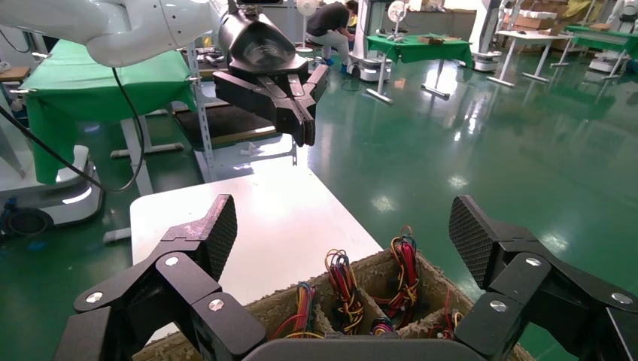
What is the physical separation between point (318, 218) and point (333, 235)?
0.266 feet

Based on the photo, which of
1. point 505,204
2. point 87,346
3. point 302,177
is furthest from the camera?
point 505,204

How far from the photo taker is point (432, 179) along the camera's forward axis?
230.8 centimetres

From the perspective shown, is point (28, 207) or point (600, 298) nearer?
point (600, 298)

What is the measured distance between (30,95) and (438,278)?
1.58 metres

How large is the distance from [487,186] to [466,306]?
2094mm

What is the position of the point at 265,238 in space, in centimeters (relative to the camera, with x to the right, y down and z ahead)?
(-14.6, 14.3, 85.6)

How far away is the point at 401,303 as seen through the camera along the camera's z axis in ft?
1.44

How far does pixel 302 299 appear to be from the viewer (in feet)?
1.24

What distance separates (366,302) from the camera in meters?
0.42

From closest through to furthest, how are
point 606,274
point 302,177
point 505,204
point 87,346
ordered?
point 87,346 < point 302,177 < point 606,274 < point 505,204

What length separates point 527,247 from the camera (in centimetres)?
10.4

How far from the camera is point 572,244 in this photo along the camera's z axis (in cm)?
179.9

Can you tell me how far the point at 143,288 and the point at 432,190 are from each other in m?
2.26

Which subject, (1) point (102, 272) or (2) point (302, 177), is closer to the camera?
(2) point (302, 177)

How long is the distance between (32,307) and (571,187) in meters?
3.23

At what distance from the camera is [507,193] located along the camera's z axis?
2188 millimetres

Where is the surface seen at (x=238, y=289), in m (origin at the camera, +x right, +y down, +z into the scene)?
(-0.183, 0.233, 0.722)

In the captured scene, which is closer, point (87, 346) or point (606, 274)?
point (87, 346)

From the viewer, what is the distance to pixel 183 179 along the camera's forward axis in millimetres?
2492

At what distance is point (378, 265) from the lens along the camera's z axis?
46.1cm

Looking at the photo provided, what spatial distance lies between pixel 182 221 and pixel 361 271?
2.202 feet

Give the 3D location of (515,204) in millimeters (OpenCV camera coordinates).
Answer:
(1253, 131, 2099)
